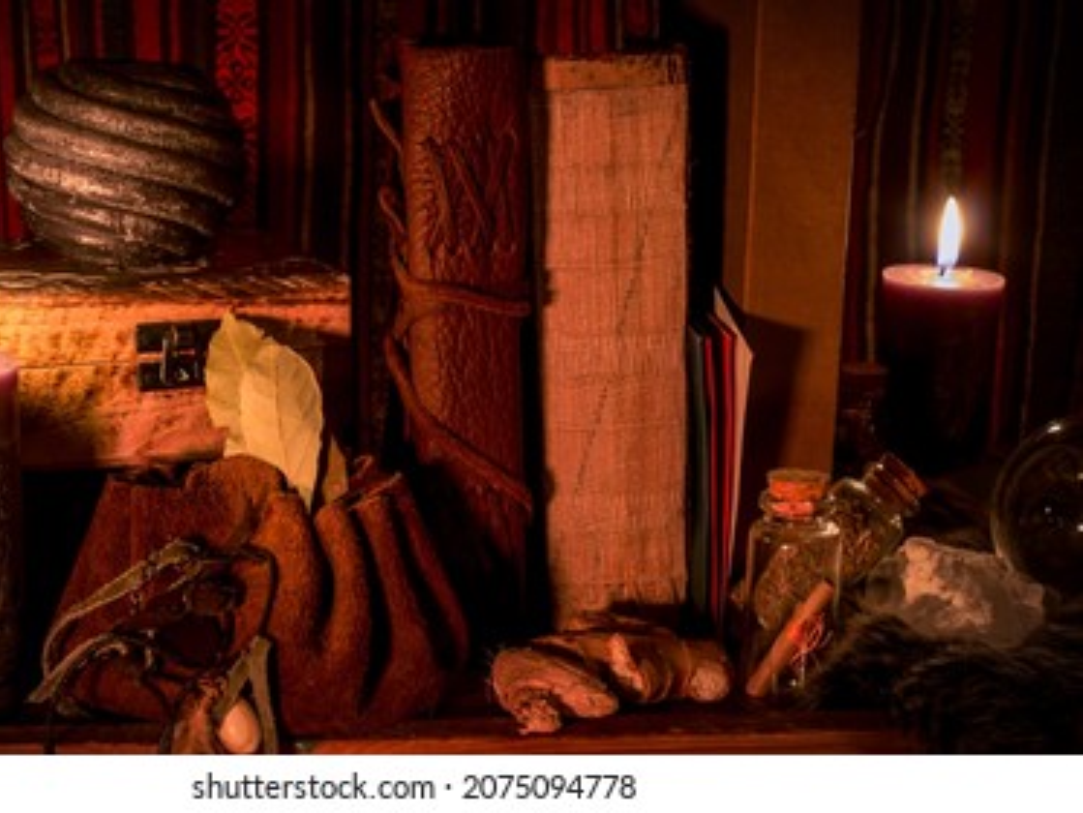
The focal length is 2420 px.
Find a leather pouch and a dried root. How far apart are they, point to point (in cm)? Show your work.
Leather pouch: at (254, 590), depth ≈ 89.6 cm
Dried root: at (605, 672), depth ≈ 91.0 cm
Difference across the image ≈ 13.5 cm
Depth difference = 91.0 - 89.6 = 1.4 cm
Distance = √(difference across the image² + depth difference²) = √(13.5² + 1.4²) = 13.6 cm
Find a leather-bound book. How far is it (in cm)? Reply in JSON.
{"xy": [466, 315], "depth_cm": 95.1}
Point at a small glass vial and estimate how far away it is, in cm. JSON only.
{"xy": [788, 582], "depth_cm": 94.5}
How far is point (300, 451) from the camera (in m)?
0.921
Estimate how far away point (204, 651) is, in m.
0.904
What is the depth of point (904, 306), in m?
1.040
